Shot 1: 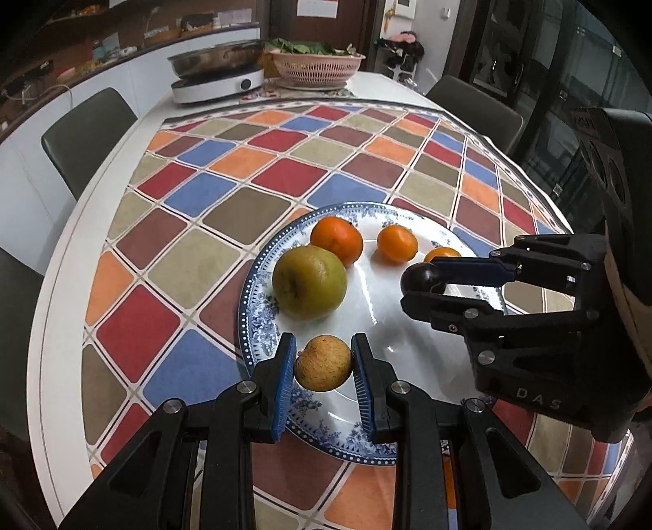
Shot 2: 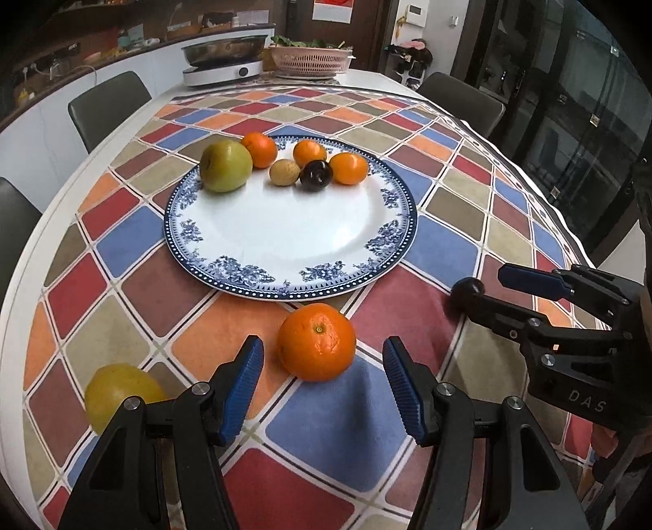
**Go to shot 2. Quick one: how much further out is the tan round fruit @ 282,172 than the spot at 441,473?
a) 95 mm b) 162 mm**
b) 162 mm

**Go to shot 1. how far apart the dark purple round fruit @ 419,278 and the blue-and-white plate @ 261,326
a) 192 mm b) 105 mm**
b) 105 mm

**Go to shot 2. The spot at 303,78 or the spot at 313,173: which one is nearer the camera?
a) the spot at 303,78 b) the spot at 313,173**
b) the spot at 313,173

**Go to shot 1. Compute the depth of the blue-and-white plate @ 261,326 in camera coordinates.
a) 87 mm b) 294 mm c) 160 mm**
c) 160 mm

